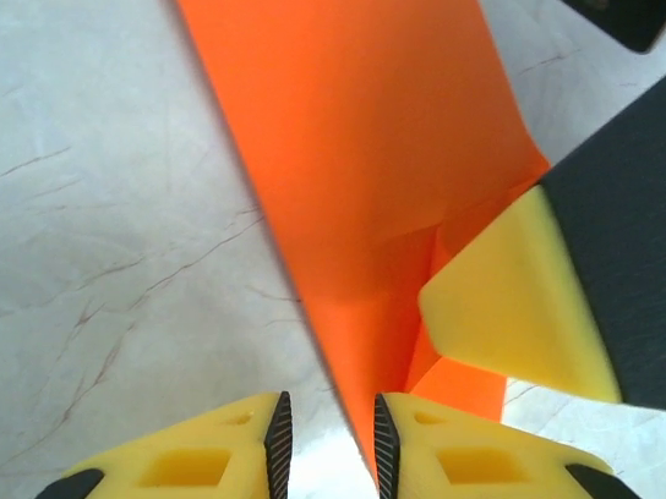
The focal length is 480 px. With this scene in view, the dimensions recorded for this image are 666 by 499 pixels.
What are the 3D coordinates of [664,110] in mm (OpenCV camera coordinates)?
(47, -20, 67)

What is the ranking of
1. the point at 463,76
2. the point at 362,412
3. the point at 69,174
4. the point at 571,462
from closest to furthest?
the point at 571,462 < the point at 69,174 < the point at 362,412 < the point at 463,76

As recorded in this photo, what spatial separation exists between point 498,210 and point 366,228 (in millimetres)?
49

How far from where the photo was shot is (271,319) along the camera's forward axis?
11.4 centimetres

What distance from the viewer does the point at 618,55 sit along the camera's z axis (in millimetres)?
188

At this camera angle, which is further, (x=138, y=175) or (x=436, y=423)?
(x=138, y=175)

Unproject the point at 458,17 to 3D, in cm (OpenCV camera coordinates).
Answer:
(3.9, -7.3, 14.8)

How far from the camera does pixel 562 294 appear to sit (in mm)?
73

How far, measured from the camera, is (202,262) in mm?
107

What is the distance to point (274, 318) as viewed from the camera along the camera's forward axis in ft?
0.374

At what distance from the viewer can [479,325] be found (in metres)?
0.090

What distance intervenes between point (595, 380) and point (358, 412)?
0.064m

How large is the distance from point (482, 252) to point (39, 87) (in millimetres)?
92

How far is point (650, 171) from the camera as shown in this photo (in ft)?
0.222

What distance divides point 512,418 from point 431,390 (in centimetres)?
3.6

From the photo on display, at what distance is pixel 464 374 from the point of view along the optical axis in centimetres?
13.6

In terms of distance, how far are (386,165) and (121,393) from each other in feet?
0.279

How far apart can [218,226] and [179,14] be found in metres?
0.050

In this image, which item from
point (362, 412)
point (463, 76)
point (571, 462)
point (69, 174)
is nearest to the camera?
point (571, 462)

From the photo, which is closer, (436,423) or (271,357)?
(436,423)

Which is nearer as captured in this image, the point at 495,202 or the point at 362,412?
the point at 362,412

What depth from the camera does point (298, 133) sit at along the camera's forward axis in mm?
120

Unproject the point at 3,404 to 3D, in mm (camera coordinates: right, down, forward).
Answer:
(-61, 29, 88)
